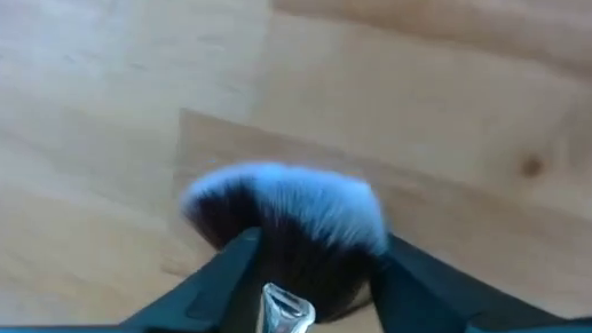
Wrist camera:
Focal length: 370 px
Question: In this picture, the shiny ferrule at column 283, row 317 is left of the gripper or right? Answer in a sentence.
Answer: From the hand's current position, the shiny ferrule at column 283, row 317 is to the left.

